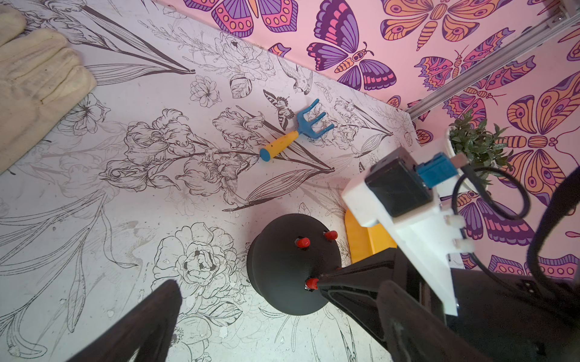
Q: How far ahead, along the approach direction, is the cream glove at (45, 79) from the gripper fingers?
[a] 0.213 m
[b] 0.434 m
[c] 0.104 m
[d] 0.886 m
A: [a] 0.213 m
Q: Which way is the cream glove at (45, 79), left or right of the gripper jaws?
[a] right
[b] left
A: [b] left
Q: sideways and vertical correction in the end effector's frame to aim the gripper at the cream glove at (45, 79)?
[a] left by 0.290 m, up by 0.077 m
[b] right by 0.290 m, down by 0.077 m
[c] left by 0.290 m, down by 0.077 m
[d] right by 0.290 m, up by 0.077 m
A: [a] left by 0.290 m, up by 0.077 m
